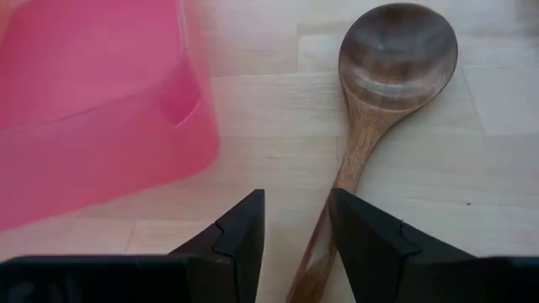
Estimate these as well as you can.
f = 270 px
- Pushing the pink bin at (92,109) leftward: does that bring it nearer the image centre?
- no
- In a left-to-right mirrored copy of this picture, which half holds the brown spoon at (383,93): right or left?
- left
- If the gripper was sweeping leftward in the camera view to line up with the brown spoon at (383,93) and stopped now, which describes its error, overshot or stopped short?
- overshot
